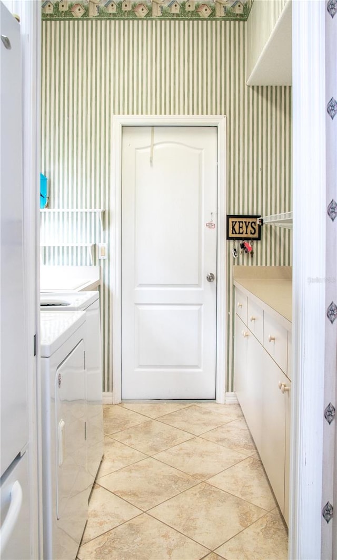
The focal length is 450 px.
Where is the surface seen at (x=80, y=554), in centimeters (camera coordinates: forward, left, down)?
(178, 34, 107)

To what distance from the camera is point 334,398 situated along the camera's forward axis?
1.22m

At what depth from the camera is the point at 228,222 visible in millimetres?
3410

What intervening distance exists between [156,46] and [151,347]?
226 cm

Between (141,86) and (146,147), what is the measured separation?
44 centimetres

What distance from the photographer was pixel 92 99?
11.1ft

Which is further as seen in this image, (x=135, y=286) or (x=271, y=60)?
(x=135, y=286)

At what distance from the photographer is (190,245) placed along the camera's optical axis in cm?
350

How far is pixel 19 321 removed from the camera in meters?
1.00

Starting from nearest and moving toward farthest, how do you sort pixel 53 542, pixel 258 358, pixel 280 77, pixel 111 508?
pixel 53 542 → pixel 111 508 → pixel 258 358 → pixel 280 77

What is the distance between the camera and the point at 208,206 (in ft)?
11.4

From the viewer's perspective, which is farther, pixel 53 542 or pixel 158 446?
pixel 158 446

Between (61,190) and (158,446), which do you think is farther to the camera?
(61,190)

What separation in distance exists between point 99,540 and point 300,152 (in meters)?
1.68

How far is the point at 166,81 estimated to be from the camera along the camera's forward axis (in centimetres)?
338

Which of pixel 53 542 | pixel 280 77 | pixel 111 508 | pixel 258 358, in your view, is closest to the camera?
pixel 53 542

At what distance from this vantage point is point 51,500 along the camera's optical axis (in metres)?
1.35

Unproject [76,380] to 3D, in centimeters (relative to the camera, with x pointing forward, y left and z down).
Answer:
(170, 34, 38)

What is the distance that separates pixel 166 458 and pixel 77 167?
7.00 ft

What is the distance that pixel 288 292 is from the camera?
8.66 ft

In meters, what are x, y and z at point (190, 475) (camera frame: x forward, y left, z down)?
(2.39, -0.11, 1.03)

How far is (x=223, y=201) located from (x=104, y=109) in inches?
44.1

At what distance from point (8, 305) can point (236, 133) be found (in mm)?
2853
